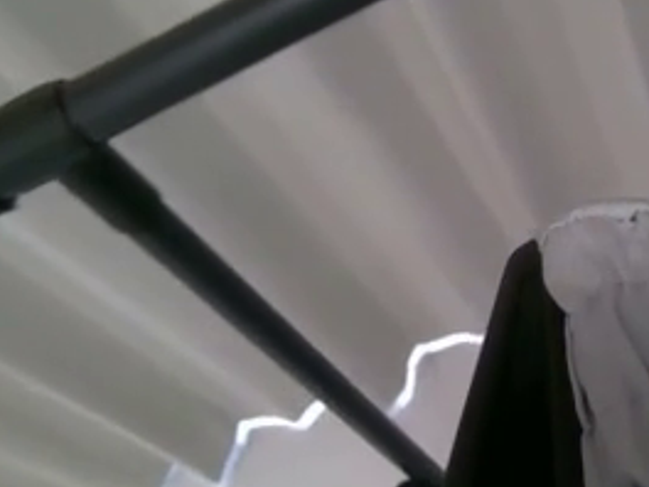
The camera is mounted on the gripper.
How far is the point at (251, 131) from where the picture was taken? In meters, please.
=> 1.11 m
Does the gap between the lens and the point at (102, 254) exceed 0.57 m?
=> yep
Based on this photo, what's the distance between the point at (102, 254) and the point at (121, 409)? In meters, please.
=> 0.38 m
